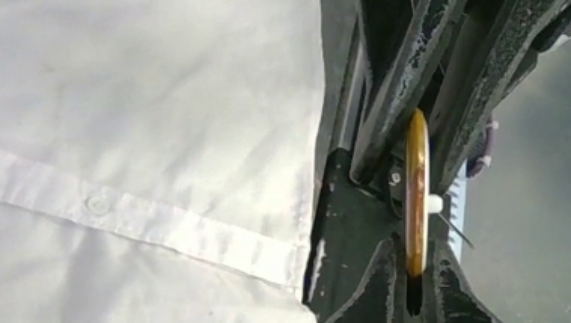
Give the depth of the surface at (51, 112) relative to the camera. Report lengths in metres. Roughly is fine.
0.40 m
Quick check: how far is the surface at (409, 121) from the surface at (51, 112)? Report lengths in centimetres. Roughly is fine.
31 cm
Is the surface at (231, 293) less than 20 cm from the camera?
no
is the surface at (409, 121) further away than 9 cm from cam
yes
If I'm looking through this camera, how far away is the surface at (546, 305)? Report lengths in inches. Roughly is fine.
21 in
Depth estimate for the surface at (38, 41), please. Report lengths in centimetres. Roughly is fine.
41 cm
